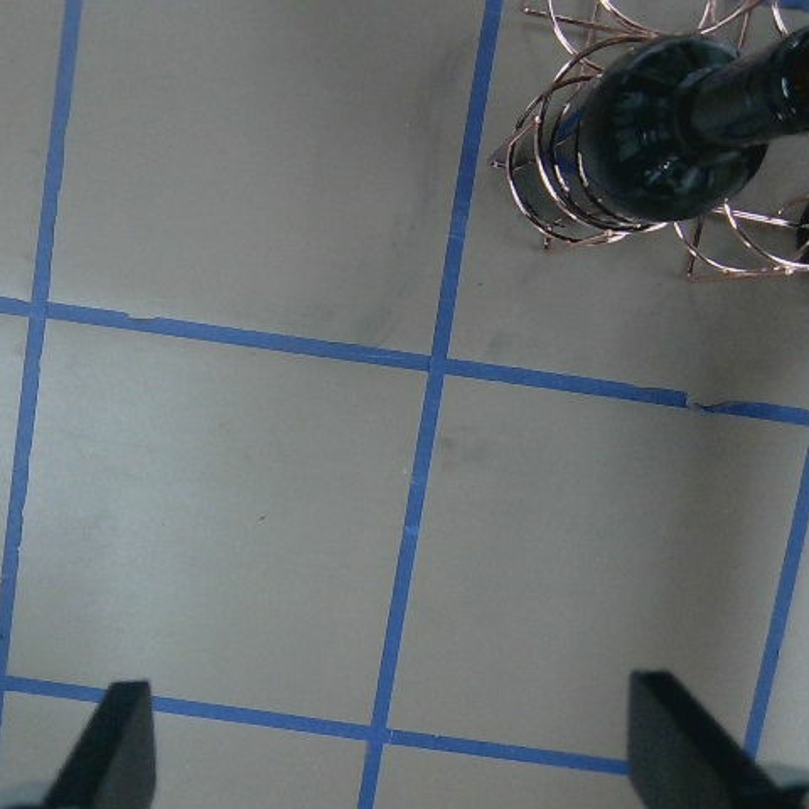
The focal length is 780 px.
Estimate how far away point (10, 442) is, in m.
0.480
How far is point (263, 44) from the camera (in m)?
0.455
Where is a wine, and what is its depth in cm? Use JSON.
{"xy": [666, 135], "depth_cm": 28.8}
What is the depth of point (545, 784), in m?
0.501
